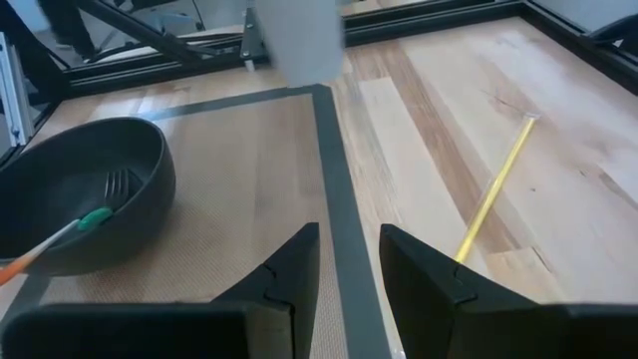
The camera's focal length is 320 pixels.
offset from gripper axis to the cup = Left by 3 cm, up by 7 cm.
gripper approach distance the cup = 20 cm.
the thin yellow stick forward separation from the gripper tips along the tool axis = 16 cm.
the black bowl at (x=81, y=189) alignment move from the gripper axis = Left by 24 cm, down by 6 cm.
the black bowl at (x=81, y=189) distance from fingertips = 31 cm.
